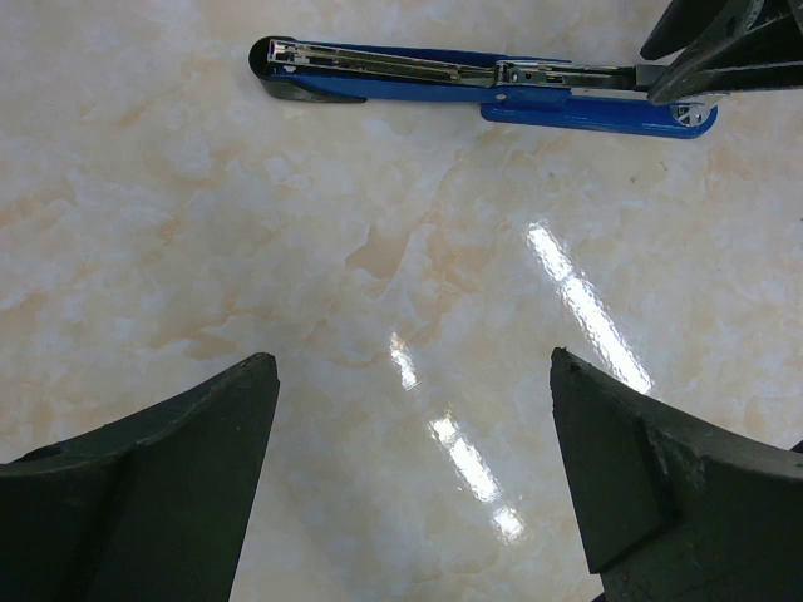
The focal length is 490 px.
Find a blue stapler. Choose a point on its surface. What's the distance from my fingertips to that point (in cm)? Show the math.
Where the fingertips would meet: pixel (410, 364), depth: about 14.9 cm
Blue stapler: pixel (515, 88), depth: about 28.3 cm
Ahead = object depth - fingertip depth = 28.3 - 14.9 = 13.4 cm
Right of the fingertips: about 6.1 cm
Down from the fingertips: about -14.3 cm
Total distance = sqrt(ahead^2 + right^2 + down^2) = sqrt(13.4^2 + 6.1^2 + (-14.3)^2) = 20.5 cm
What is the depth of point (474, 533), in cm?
28.6
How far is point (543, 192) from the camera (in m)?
0.306
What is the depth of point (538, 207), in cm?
30.5
